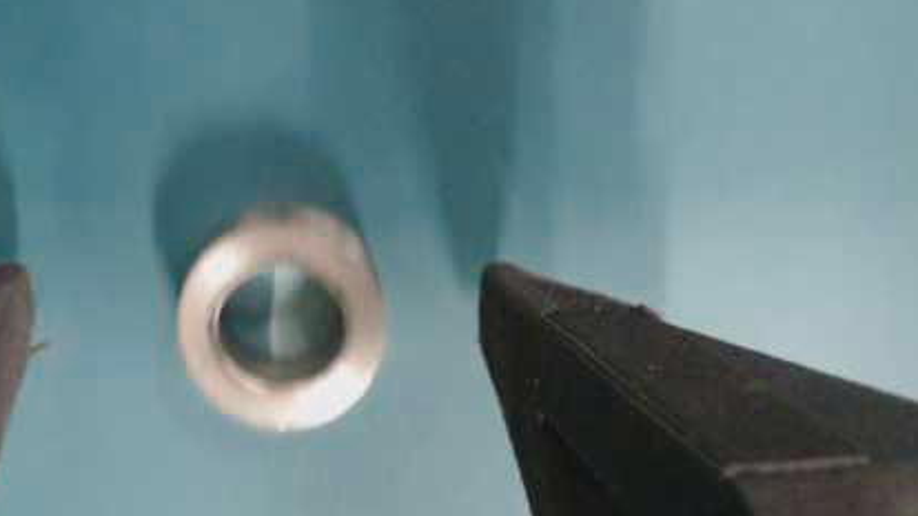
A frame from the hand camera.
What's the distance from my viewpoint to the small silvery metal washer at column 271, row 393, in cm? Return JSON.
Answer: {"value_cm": 14.1}
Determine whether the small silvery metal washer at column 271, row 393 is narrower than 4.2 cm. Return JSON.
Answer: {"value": true}
